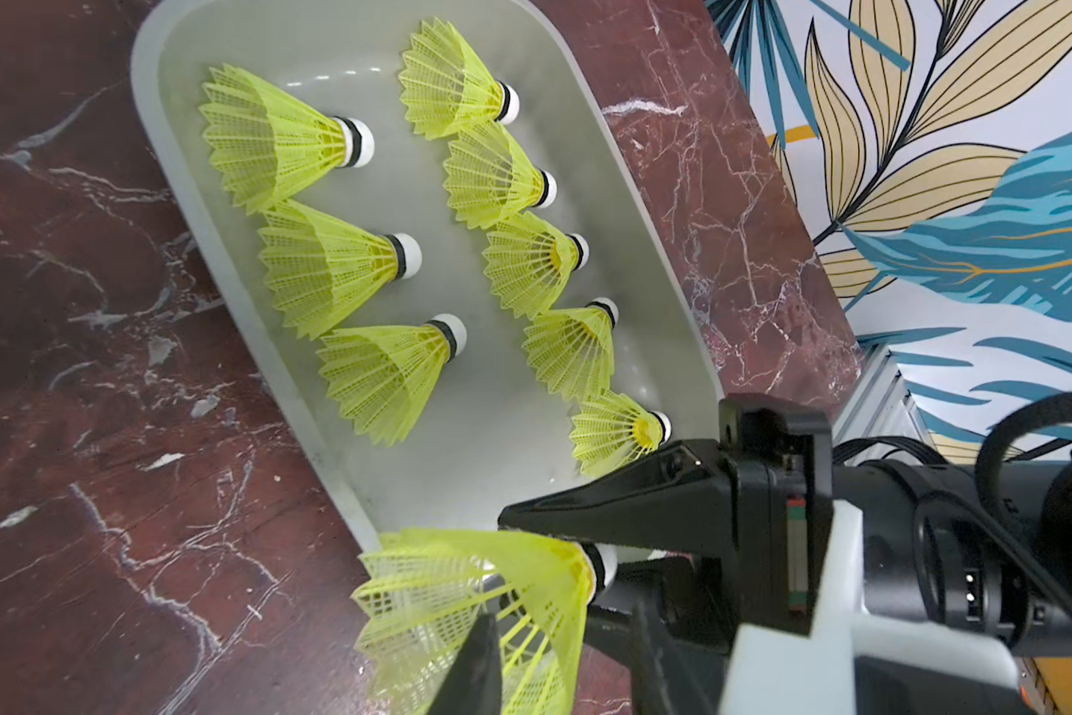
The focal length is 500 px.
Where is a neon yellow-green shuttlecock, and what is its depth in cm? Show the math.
Position in the image: (454, 95)
Edges: (412, 124), (480, 60)
Size in pixels = sqrt((480 - 412)^2 + (124 - 60)^2) = 93 px
True size: about 6.1 cm
Depth = focal length * true size / size in pixels = 500 * 6.1 / 93 = 32.8 cm
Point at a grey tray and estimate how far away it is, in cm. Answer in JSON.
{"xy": [320, 26], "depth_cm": 27.8}
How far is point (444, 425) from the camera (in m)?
0.310
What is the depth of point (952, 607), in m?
0.149
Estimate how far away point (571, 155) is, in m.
0.376
